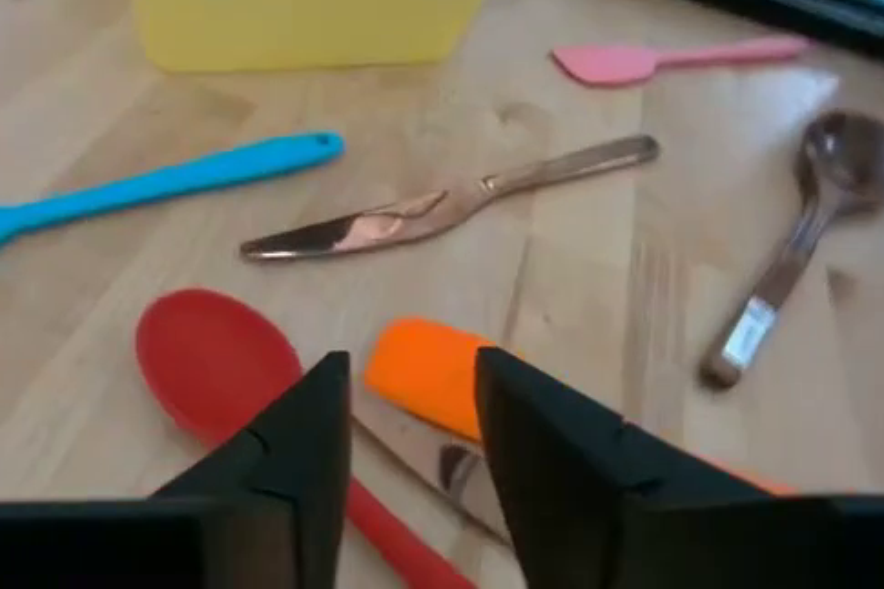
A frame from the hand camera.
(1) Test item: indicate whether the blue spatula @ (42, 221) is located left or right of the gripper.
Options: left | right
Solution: left
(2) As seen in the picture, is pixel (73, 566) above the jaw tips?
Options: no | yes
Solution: no
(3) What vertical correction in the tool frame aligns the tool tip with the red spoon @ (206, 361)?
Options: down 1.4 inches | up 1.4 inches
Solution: down 1.4 inches
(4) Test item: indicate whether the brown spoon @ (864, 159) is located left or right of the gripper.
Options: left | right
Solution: right
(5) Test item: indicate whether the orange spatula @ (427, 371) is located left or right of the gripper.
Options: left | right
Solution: right
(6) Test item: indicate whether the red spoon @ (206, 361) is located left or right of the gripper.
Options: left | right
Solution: left
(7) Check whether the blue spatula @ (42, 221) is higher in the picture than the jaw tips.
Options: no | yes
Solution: yes
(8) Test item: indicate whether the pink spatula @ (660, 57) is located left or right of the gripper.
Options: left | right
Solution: right
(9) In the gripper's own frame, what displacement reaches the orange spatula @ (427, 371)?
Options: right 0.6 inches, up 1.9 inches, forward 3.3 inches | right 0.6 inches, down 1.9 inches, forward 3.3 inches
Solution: right 0.6 inches, down 1.9 inches, forward 3.3 inches
